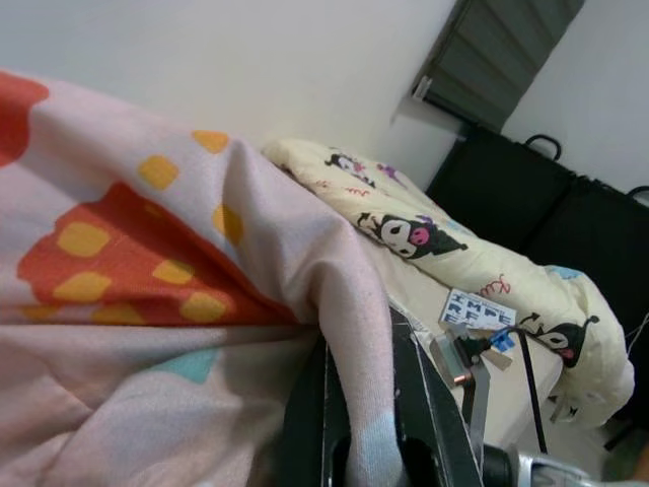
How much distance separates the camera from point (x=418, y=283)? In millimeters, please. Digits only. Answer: 942
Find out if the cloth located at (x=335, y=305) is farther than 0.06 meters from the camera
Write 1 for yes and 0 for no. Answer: 1
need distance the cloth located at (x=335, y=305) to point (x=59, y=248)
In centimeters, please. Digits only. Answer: 6.4
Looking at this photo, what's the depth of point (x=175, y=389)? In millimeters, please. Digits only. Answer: 86
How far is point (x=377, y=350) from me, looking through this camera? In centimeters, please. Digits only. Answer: 7.2
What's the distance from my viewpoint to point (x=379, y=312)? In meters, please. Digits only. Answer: 0.076
